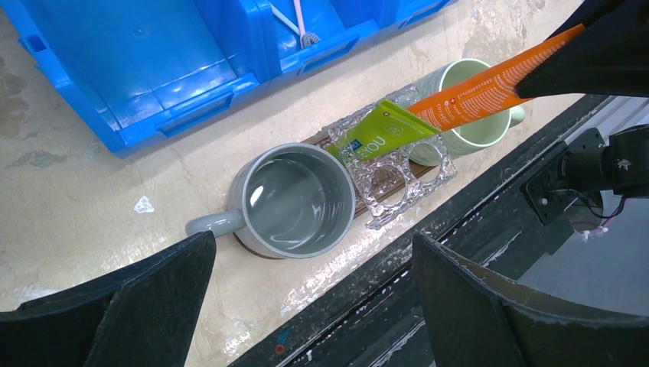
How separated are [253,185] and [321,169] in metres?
0.074

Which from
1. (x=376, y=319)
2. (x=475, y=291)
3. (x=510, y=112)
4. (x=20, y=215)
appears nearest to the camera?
(x=475, y=291)

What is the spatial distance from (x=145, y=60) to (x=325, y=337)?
1.142 feet

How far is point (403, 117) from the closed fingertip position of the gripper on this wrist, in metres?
0.117

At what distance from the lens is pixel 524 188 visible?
0.479 meters

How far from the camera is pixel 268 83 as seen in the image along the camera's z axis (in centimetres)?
32.5

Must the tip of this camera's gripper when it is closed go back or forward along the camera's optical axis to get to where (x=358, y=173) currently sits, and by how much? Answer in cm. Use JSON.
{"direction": "forward", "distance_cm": 13.2}

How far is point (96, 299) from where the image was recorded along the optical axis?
0.075 metres

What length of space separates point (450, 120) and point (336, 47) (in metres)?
0.171

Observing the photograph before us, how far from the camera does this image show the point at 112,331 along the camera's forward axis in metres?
0.078

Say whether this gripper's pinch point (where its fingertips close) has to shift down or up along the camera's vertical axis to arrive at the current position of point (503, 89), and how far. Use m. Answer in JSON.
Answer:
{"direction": "up", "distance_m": 0.082}

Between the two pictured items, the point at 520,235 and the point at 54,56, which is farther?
the point at 520,235

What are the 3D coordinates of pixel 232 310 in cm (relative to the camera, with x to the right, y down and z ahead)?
(-9.9, 12.9, 33.7)

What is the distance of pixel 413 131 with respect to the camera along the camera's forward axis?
232 millimetres

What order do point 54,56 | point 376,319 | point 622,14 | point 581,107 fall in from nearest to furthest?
1. point 622,14
2. point 54,56
3. point 376,319
4. point 581,107

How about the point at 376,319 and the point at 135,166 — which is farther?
the point at 376,319

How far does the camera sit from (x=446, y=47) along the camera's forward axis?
18.38 inches

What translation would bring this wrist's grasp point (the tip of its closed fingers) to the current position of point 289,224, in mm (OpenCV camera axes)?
(-31, 15, 179)

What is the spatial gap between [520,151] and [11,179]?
1.989 ft

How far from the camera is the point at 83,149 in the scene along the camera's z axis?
30.7 cm

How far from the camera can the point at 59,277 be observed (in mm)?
291

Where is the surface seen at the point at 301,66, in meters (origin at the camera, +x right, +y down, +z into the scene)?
(-0.027, -0.120, 0.335)

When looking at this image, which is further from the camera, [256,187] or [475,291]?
[256,187]

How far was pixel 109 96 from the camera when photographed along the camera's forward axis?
0.316 metres

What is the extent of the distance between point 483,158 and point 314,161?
0.983 ft

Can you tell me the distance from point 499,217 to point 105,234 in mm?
476

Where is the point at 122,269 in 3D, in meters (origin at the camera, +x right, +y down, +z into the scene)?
(-0.061, 0.025, 0.098)
